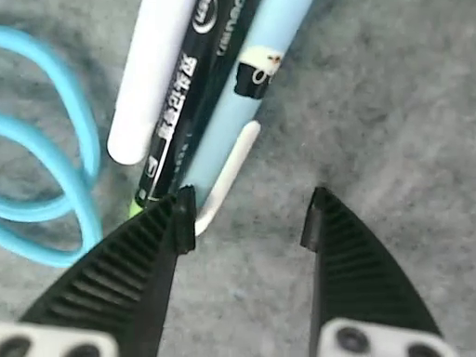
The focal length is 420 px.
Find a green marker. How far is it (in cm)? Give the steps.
Position in the image: (218, 24)
Edges: (180, 55), (229, 70)
Span in pixels = √((229 − 180)² + (70 − 55)²) = 51 px
Physical span ≈ 1.4 cm
Depth = focal length × physical span ÷ span in pixels = 420 × 1.4 ÷ 51 = 11.5 cm
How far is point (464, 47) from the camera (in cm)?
11.8
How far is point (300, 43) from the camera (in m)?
0.119
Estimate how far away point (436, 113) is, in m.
0.124
